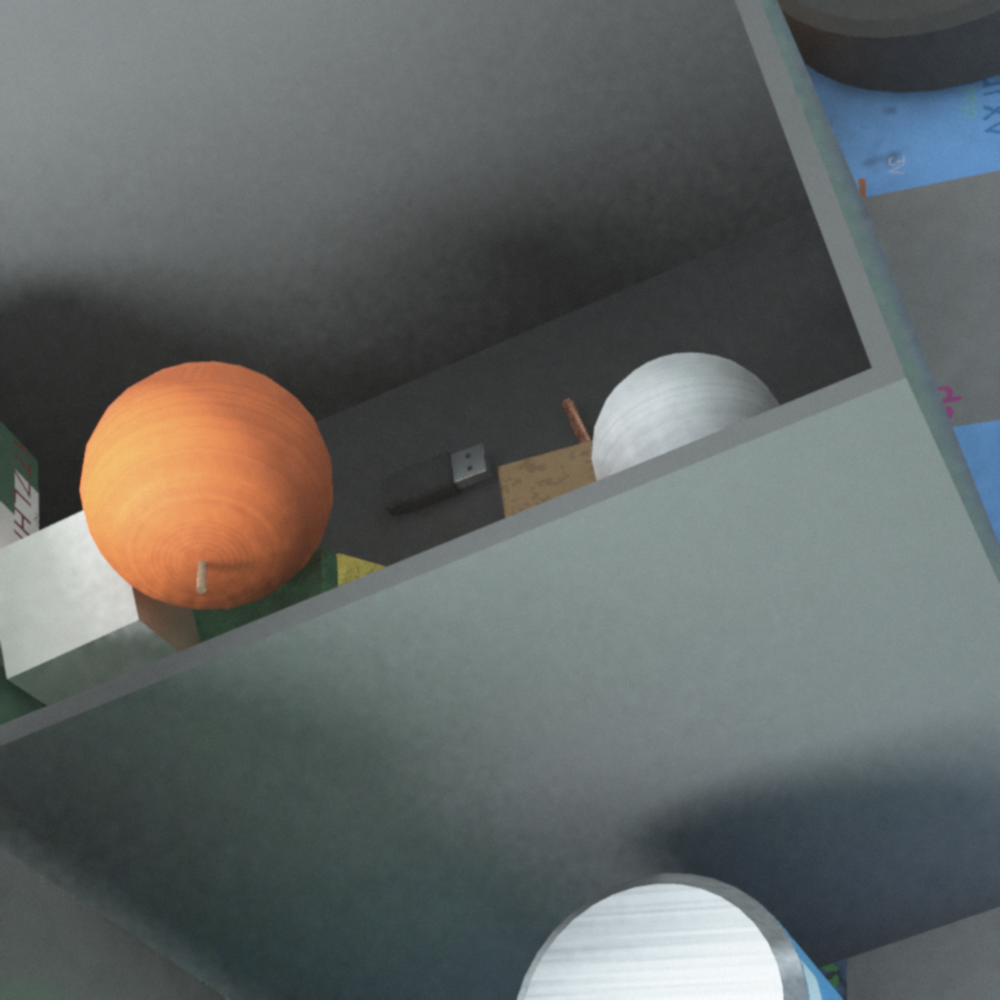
Input: what is distance of the surface at (586, 252) to the camera
Output: 67.9 centimetres
Input: Measure how far the surface at (586, 252) and the block near (78, 615) are from each other.
Output: 21.6 centimetres
Input: From this vantage point, how far off is the block near (78, 615)?
Output: 57.2 centimetres
Input: How far away does the surface at (75, 663) sit from the point where this was shot?
Output: 57.4 centimetres
Input: So how far away from us is the surface at (502, 711) in this picture?
Output: 41.8 centimetres
